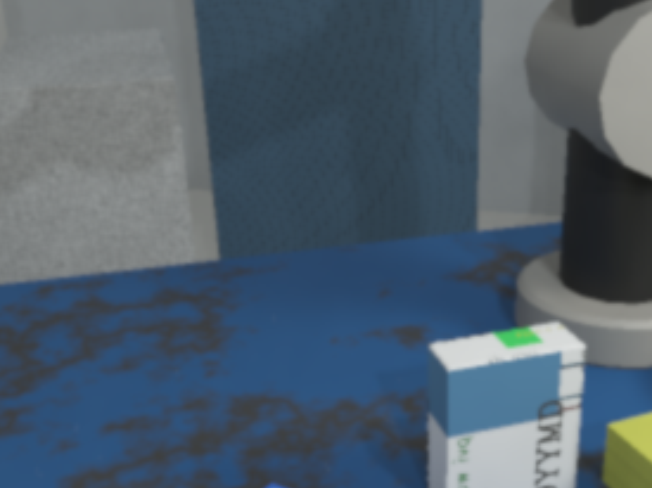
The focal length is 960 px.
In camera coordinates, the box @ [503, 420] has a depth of 45 centimeters.
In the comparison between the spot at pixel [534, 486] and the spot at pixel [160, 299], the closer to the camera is the spot at pixel [534, 486].
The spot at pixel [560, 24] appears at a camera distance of 61 centimeters.
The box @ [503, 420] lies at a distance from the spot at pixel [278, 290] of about 32 centimeters.
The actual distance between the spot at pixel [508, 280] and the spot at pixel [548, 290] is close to 11 centimeters.
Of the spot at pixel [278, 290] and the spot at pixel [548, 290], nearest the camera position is the spot at pixel [548, 290].
